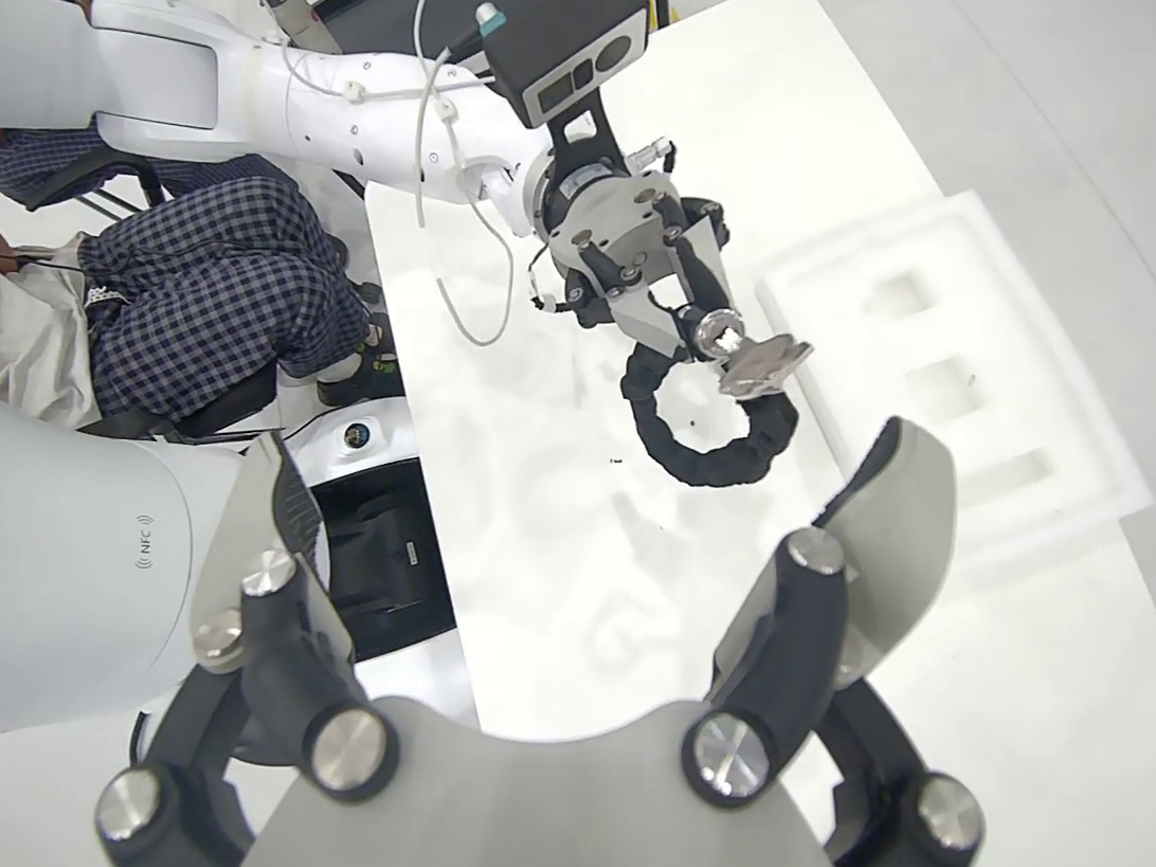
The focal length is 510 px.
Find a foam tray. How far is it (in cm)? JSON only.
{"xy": [1022, 362], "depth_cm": 40.6}
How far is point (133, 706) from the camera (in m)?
0.379
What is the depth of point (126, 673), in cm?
34.9
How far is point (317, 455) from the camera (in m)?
0.881
